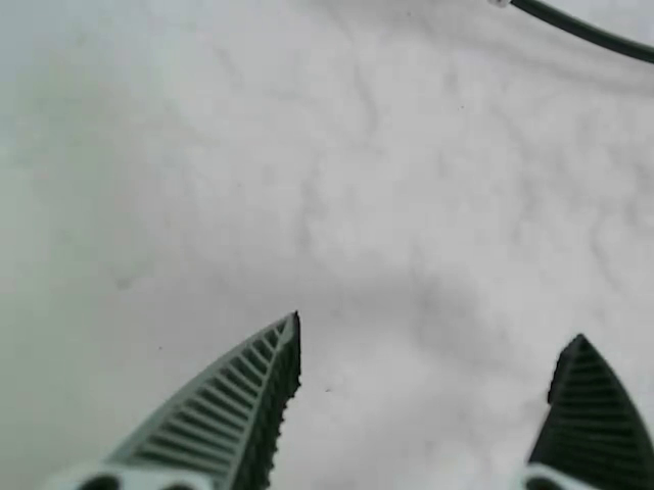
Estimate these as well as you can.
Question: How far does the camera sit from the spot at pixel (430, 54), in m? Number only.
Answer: 0.151

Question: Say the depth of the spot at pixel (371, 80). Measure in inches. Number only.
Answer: 6.0

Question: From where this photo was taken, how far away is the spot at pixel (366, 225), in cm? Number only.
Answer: 15.4

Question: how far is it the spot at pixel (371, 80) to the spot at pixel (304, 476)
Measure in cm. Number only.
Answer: 13.5

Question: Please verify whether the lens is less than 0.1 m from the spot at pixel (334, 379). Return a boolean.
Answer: false

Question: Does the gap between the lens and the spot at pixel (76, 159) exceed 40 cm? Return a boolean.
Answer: false

